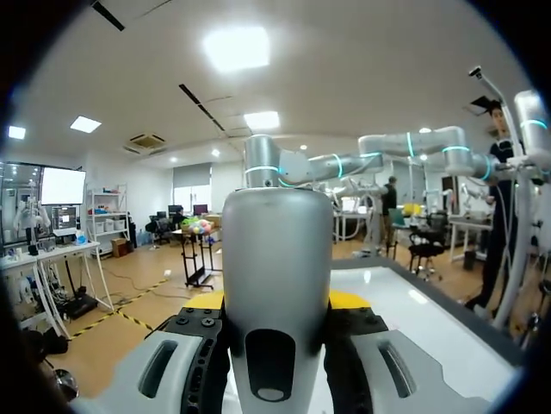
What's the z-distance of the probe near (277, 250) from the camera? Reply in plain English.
Approximately 68 mm.
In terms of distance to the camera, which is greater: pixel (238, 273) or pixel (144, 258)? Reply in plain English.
Probably pixel (144, 258).
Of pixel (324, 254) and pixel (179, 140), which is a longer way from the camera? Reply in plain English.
Pixel (179, 140) is more distant.
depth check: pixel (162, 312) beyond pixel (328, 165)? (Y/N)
Y
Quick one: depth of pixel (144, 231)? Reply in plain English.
It's 4245 mm away.
